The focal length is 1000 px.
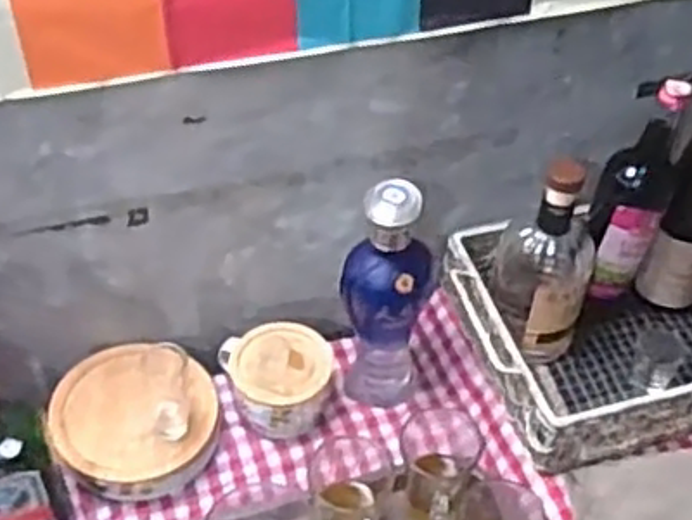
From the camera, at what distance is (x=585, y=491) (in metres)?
0.894

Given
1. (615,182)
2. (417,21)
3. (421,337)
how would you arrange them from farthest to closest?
1. (421,337)
2. (615,182)
3. (417,21)

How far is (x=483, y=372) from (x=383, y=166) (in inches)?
9.04

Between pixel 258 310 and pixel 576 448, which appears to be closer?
pixel 576 448

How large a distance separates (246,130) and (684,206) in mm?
434

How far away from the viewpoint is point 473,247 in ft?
3.388

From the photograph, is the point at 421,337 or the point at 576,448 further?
the point at 421,337

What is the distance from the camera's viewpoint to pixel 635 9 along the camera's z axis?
0.895 m

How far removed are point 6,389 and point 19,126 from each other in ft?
0.978

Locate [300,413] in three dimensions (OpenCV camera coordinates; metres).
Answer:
(-0.044, 0.149, 0.973)

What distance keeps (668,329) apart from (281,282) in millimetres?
399

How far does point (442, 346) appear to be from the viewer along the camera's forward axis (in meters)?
1.047

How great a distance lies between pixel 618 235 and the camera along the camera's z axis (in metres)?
0.938

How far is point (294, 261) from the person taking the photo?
997 millimetres

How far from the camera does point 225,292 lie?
3.240 feet

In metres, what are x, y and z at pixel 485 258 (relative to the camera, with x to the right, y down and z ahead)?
(0.144, -0.002, 1.026)

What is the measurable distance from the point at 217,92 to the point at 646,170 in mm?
394

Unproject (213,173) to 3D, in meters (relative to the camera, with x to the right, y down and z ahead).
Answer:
(-0.116, -0.076, 0.880)

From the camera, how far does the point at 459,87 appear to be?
895 mm

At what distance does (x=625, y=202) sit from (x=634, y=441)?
0.222 meters

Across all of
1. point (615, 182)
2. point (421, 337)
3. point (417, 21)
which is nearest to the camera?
point (417, 21)

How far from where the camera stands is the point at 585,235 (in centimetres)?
94.5
